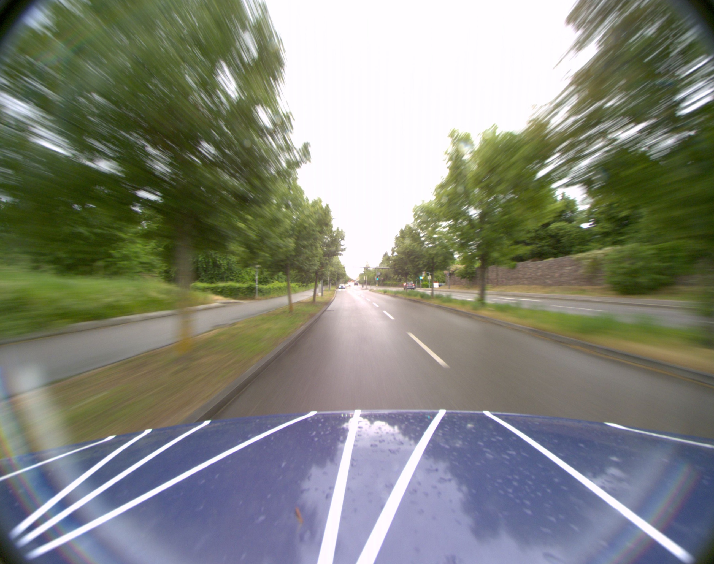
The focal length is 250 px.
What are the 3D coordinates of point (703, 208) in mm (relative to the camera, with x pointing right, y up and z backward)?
(5460, 1209, -3960)

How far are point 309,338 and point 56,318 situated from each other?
23.4ft

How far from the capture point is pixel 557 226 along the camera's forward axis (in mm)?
26703

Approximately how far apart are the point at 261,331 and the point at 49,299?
5922 millimetres

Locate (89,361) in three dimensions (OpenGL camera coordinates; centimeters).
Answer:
(-544, -156, -509)

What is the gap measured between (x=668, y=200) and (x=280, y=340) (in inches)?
336

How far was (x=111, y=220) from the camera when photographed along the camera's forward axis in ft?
15.8

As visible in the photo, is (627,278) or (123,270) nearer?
(627,278)

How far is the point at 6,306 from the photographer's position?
6595 millimetres

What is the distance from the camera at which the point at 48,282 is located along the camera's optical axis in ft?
26.0

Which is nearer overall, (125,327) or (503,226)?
(125,327)

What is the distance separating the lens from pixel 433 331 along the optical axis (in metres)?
8.24

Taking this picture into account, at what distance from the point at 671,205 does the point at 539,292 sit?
24805mm

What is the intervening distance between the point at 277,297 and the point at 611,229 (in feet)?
107

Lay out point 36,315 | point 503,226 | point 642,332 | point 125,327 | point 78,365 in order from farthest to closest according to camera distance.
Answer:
point 503,226, point 125,327, point 36,315, point 642,332, point 78,365

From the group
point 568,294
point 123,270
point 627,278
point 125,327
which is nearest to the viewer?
point 125,327

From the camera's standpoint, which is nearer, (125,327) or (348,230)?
(125,327)

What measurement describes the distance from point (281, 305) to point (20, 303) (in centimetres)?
1136

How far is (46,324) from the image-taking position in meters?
6.66

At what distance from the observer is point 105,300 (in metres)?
8.78

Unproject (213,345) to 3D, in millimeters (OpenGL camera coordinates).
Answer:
(-3740, -1555, -6463)

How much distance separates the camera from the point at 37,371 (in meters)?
4.51

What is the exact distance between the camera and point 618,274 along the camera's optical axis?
17.6m
